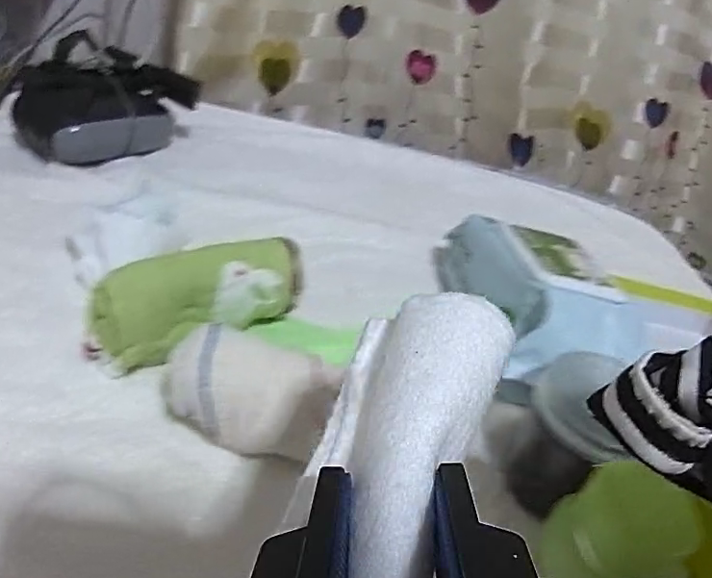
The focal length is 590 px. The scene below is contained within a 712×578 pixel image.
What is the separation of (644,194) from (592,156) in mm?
116

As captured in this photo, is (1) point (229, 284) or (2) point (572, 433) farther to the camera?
(1) point (229, 284)

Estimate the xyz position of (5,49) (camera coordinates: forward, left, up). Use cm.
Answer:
(67.2, 48.8, 33.9)

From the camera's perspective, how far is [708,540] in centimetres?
23.0

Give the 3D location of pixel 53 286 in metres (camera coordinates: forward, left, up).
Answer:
(0.317, 0.178, 0.004)

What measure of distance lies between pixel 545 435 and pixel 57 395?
8.82 inches

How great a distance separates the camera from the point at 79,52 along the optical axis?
1.448 feet

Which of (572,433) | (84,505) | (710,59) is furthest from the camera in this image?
(710,59)

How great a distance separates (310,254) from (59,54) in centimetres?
28.1

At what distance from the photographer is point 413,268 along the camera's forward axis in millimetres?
426

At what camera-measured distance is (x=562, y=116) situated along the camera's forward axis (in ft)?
2.69

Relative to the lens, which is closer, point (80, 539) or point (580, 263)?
point (80, 539)

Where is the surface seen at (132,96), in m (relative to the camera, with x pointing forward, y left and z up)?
(0.472, 0.195, 0.169)

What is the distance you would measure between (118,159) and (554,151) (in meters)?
0.63

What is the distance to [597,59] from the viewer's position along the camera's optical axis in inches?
30.59

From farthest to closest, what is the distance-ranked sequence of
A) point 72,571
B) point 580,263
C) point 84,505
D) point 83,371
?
point 580,263 → point 83,371 → point 84,505 → point 72,571

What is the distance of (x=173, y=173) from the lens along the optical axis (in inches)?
18.68

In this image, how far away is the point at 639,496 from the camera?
0.20 m

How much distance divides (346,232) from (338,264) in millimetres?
51

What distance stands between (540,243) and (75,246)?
28.2 centimetres

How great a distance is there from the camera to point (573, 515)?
20.5 cm

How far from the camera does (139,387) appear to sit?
27.0 centimetres

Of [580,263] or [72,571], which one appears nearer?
[72,571]
